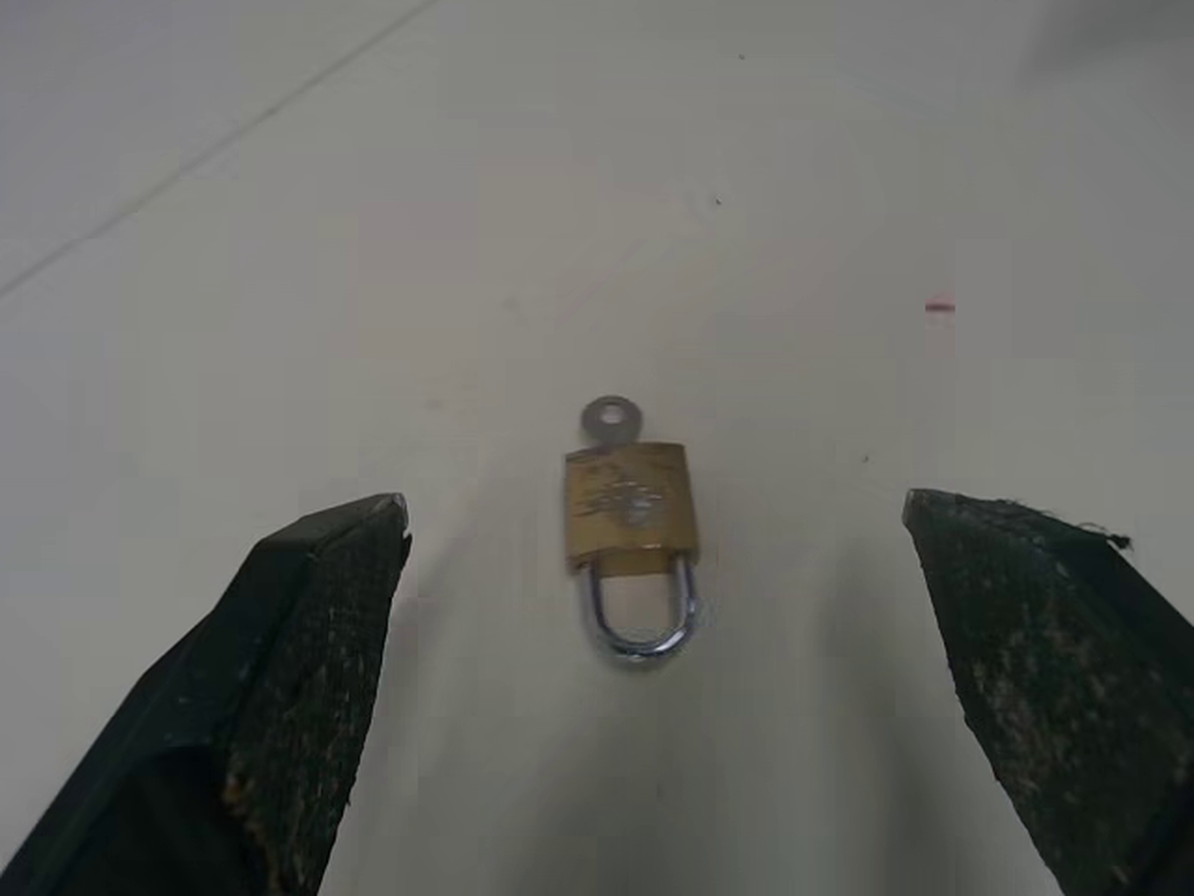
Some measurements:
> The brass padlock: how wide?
about 22mm
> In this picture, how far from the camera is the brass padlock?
about 127mm
